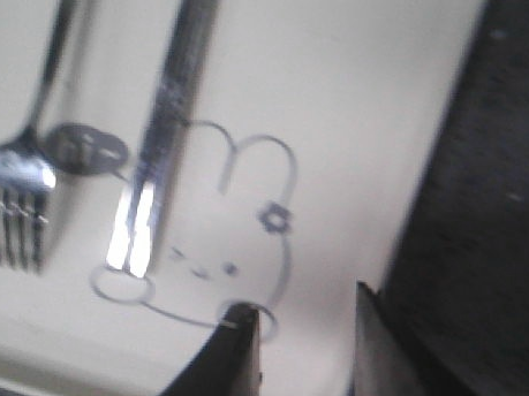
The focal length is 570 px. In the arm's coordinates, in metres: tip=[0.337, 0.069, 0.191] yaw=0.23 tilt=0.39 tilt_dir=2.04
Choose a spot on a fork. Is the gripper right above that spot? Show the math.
Fork: pixel (17, 173)
Where the gripper would land: (334, 286)
Error right in the image ≈ -0.107 m
Error up in the image ≈ 0.042 m
Image right, in the arm's axes = (cos(yaw), sin(yaw)) = (cos(0.23), sin(0.23)) = (0.974, 0.228)
Image up, in the arm's axes = (-sin(yaw), cos(yaw)) = (-0.228, 0.974)
Move = error right · image right + error up · image up = -0.107 · (0.974, 0.228) + 0.042 · (-0.228, 0.974) = (-0.114, 0.017) m
Target = tip + move = (0.337, 0.069) + (-0.114, 0.017) = (0.223, 0.086) m
Length of the move = √((-0.114)² + 0.017²) = 0.115 m
Lined up (within 0.02 m)? 0.115 ≥ 0.02, so no
